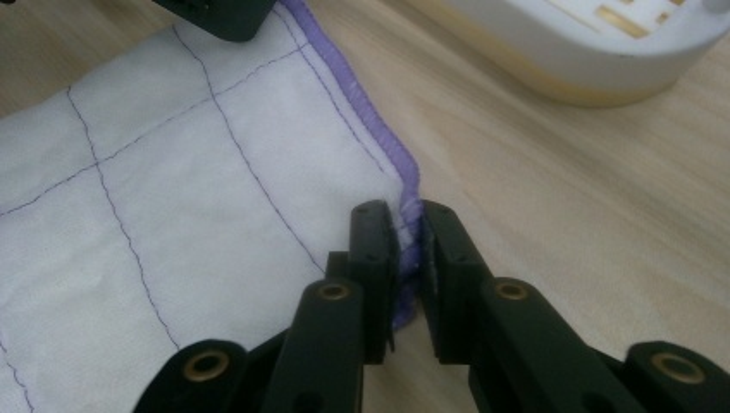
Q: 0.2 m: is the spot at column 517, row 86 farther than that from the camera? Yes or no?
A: No.
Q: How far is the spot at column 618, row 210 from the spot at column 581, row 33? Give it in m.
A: That's roughly 0.052 m.
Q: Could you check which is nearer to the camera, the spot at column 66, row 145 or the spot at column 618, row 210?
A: The spot at column 618, row 210, I think.
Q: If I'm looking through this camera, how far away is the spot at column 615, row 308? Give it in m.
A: It's roughly 0.102 m from the lens.
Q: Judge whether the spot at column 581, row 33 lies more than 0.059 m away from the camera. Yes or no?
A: Yes.
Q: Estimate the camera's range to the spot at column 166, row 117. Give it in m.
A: Estimated at 0.136 m.
